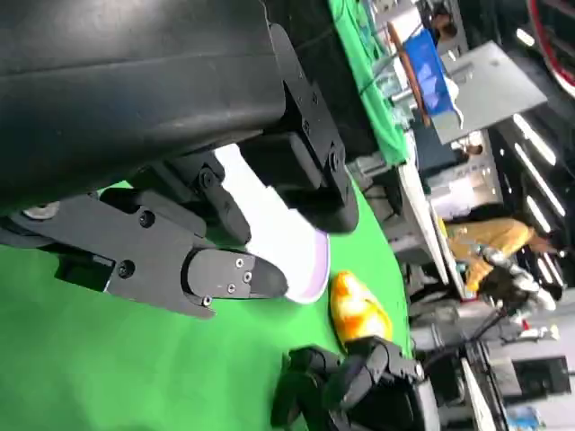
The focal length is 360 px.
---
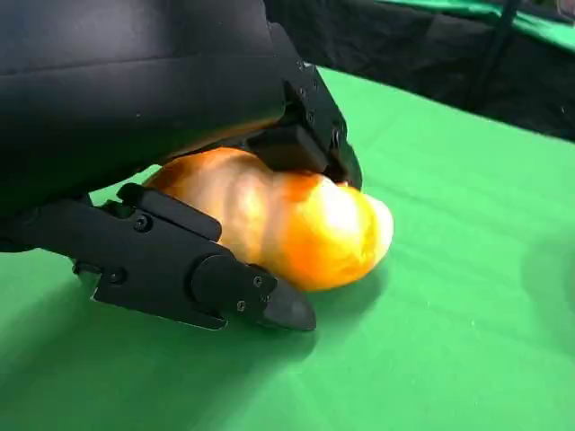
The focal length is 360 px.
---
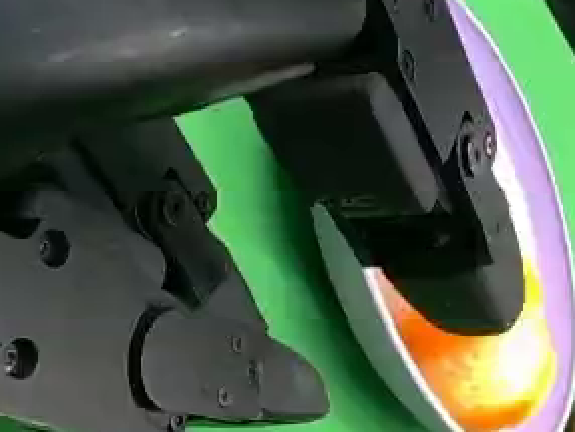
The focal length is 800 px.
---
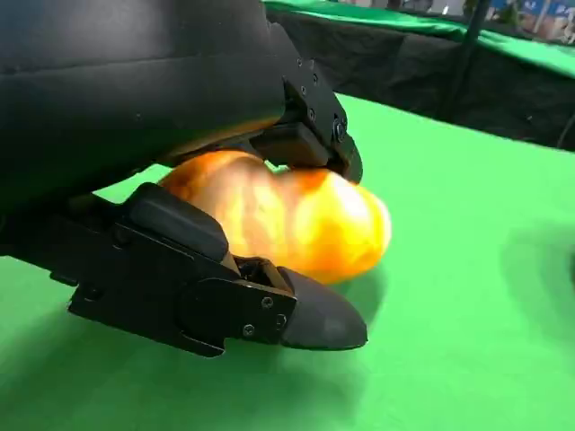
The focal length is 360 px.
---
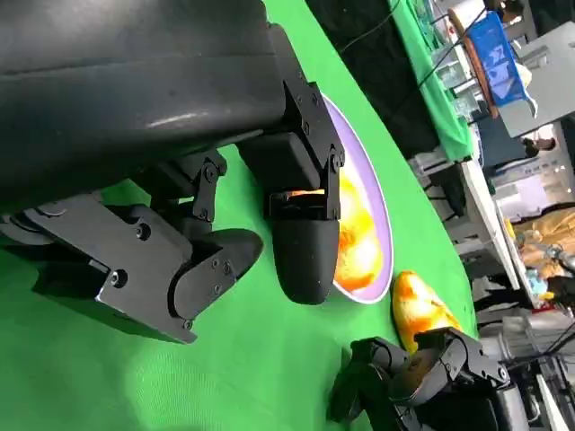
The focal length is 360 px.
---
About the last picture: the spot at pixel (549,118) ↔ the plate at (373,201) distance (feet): 4
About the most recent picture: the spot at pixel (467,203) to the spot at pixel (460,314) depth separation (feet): 2
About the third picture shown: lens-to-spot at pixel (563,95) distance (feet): 2
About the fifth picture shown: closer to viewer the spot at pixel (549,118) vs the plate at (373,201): plate at (373,201)
